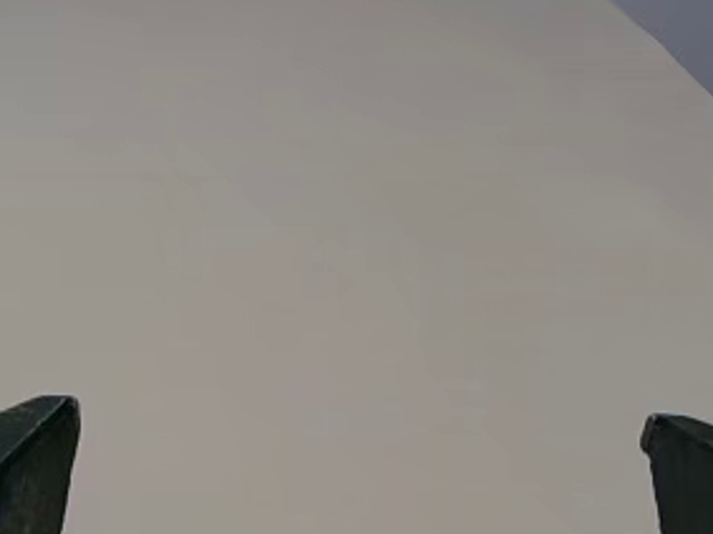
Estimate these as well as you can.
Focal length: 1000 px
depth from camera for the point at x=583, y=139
0.476m
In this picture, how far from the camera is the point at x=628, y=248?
0.384m
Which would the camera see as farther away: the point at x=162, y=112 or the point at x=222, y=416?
The point at x=162, y=112
